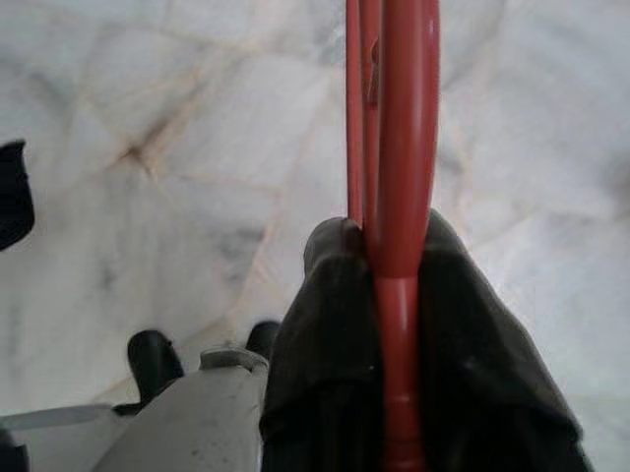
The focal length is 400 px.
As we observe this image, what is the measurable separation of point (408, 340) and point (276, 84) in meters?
0.666

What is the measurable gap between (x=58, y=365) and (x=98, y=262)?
0.174 m

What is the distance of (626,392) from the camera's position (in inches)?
24.65

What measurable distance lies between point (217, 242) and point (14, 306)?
13.46 inches

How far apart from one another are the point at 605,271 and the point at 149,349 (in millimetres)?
725

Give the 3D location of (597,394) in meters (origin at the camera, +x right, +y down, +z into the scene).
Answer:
(0.445, 0.260, 0.624)

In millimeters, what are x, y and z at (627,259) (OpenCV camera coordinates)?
(511, 47, 645)

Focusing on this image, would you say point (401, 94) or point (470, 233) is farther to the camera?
point (470, 233)

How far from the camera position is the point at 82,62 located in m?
0.682

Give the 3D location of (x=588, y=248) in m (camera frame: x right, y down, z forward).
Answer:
(0.447, 0.029, 0.646)

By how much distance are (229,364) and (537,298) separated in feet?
1.767

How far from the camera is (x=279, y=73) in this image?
67.2 centimetres

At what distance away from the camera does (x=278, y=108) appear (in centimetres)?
66.6

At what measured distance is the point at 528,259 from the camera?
64.4cm

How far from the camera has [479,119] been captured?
0.666m

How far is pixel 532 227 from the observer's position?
648mm

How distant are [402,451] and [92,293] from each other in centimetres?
68.8

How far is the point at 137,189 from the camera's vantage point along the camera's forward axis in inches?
25.69

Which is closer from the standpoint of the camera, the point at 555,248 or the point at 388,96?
the point at 388,96

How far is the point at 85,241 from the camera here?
2.116 feet

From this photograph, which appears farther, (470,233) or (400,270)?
(470,233)
